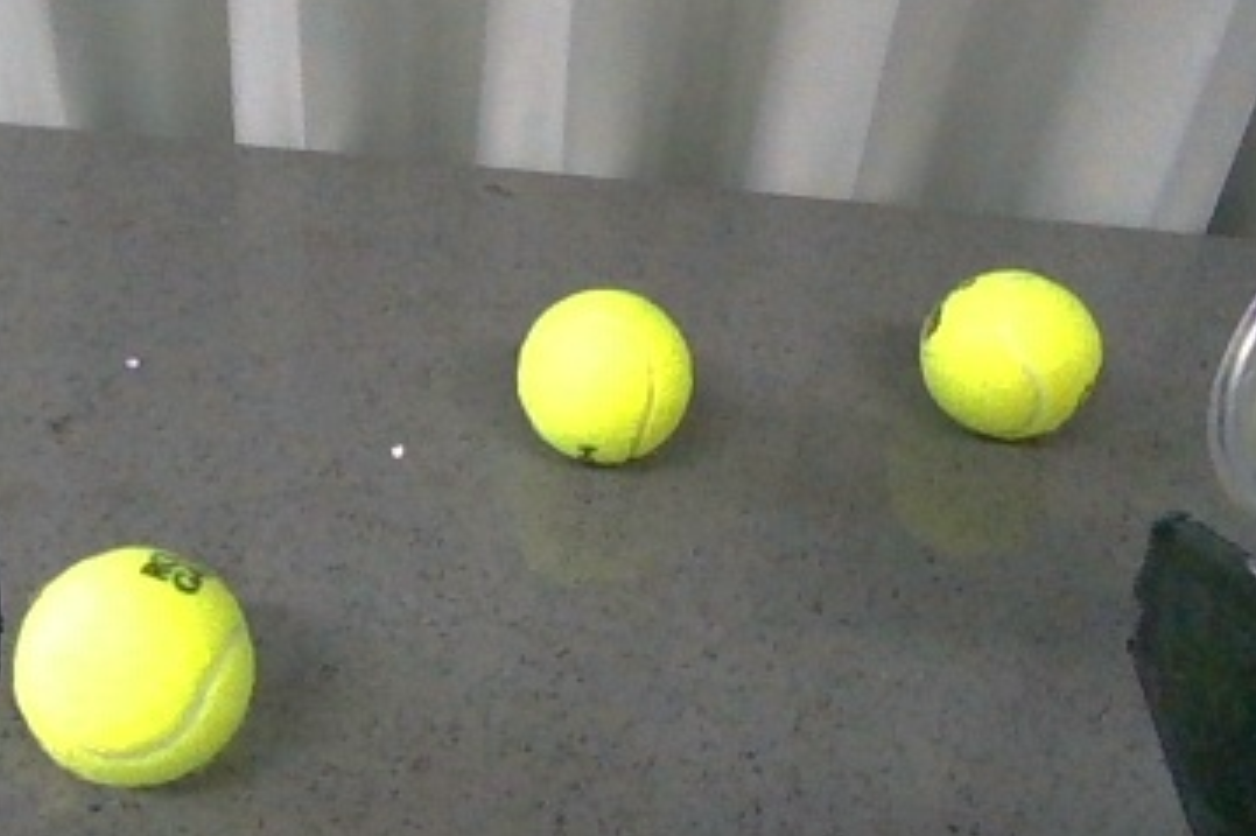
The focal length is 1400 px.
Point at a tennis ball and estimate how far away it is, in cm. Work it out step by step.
Position in the image: (131, 666)
Endpoints: (134, 547), (134, 785)
Apparent size = 785 - 547 = 238 px
Actual size ≈ 6.6 cm
Distance from the camera = focal length · actual size / apparent size = 1400 · 6.6 / 238 = 38.8 cm
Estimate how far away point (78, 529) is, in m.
0.501
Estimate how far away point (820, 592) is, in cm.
49.5
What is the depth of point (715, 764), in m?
0.428
